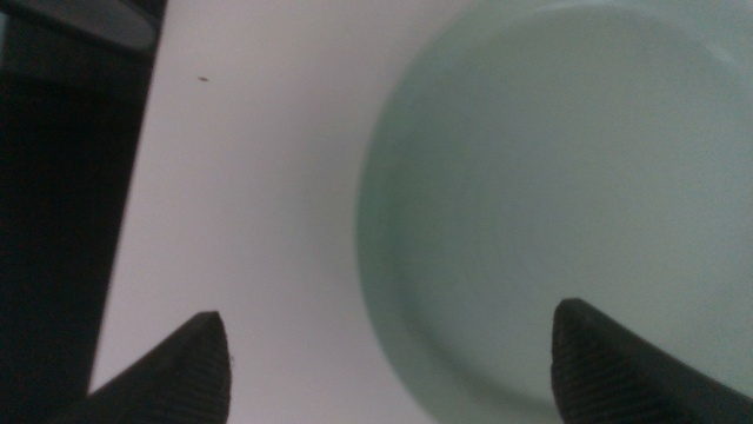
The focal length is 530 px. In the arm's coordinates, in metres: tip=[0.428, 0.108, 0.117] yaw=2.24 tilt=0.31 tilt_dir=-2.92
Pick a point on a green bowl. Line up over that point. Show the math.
Green bowl: pixel (565, 177)
Spot straight below the gripper: (357, 274)
Error right in the image ~ 0.084 m
Error up in the image ~ 0.035 m
Image right, in the arm's axes = (cos(yaw), sin(yaw)) = (cos(2.24), sin(2.24)) = (-0.620, 0.784)
Image up, in the arm's axes = (-sin(yaw), cos(yaw)) = (-0.784, -0.620)
Move = error right * image right + error up * image up = 0.084 * (-0.620, 0.784) + 0.035 * (-0.784, -0.620) = (-0.080, 0.044) m
New position = tip + move = (0.428, 0.108) + (-0.080, 0.044) = (0.348, 0.152) m
Distance to move = sqrt((-0.080)**2 + 0.044**2) = 0.091 m
Lined up before moving (within 0.02 m)? 0.091 >= 0.02, so no
